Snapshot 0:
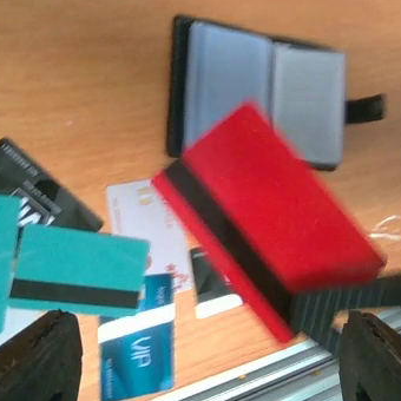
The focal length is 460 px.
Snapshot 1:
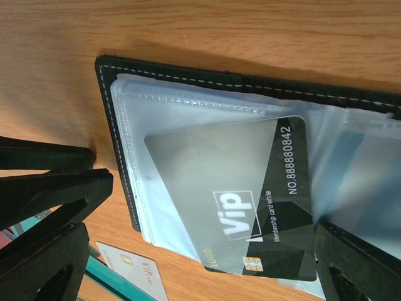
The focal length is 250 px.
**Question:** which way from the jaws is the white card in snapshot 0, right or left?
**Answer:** Left

